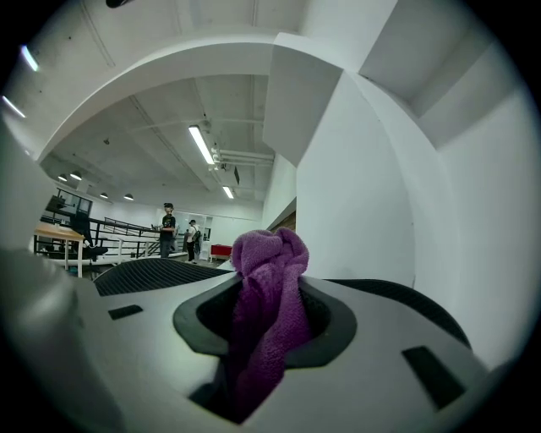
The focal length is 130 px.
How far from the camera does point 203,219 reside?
13.611 ft

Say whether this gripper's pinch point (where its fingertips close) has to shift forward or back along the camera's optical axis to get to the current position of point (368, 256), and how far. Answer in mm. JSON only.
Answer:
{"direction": "forward", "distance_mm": 29}

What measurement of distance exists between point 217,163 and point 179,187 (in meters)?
2.469

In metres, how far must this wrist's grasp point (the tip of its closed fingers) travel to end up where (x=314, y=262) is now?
0.241

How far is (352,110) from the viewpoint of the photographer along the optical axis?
0.160 m

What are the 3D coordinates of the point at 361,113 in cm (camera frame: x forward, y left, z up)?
(14.1, -14.4, 15.6)

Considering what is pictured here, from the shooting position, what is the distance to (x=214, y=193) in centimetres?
431.7

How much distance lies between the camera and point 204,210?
13.598 ft

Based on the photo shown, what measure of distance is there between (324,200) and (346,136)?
142 millimetres

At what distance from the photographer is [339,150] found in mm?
216

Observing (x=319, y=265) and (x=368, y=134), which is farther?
(x=319, y=265)

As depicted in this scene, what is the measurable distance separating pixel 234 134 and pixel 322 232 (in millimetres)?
2712

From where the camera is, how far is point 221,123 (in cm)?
203.3

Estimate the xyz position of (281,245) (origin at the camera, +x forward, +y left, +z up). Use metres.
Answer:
(0.106, -0.012, -0.026)

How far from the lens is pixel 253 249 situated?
0.335 feet

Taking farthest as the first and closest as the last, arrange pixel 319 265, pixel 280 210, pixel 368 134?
pixel 280 210 → pixel 319 265 → pixel 368 134

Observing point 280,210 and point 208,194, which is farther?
point 208,194

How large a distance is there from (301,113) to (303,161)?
0.586 ft

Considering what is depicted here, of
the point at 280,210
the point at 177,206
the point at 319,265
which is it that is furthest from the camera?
the point at 177,206

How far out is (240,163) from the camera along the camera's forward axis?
2.671 m

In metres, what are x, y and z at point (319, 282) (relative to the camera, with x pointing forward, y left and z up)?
(0.086, -0.038, -0.051)

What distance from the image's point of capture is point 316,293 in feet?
0.238

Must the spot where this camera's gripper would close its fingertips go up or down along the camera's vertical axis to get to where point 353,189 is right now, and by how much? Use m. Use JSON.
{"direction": "up", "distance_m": 0.092}

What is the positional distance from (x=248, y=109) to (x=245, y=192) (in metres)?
2.768

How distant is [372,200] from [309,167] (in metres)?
0.278

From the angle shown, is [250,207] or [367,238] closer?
[367,238]

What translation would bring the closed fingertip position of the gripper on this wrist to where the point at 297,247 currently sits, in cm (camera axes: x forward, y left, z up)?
(0.4, -3.3, 2.4)
